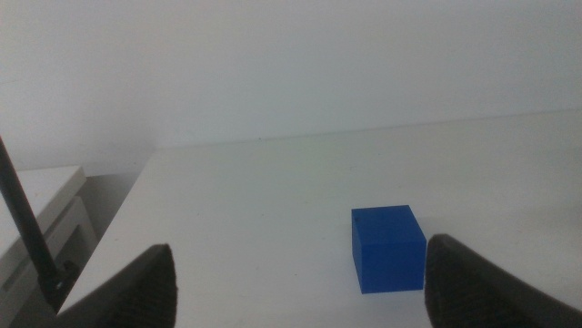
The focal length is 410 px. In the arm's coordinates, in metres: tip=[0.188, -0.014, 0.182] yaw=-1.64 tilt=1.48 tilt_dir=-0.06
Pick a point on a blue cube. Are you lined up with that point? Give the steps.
Blue cube: pixel (388, 240)
Going straight down, the gripper lands: below the image
Gap right in the image ≈ 0.065 m
Gap up in the image ≈ 0.172 m
Image right, in the arm's axes = (cos(yaw), sin(yaw)) = (cos(-1.64), sin(-1.64)) = (-0.069, -0.998)
Image up, in the arm's axes = (-sin(yaw), cos(yaw)) = (0.998, -0.069)
Move = gap right · image right + gap up · image up = 0.065 · (-0.069, -0.998) + 0.172 · (0.998, -0.069) = (0.167, -0.077) m
Goal = tip + move = (0.188, -0.014) + (0.167, -0.077) = (0.355, -0.091) m
Length of the move = √(0.167² + (-0.077)²) = 0.184 m
Lined up (within 0.02 m)? 0.184 ≥ 0.02, so no
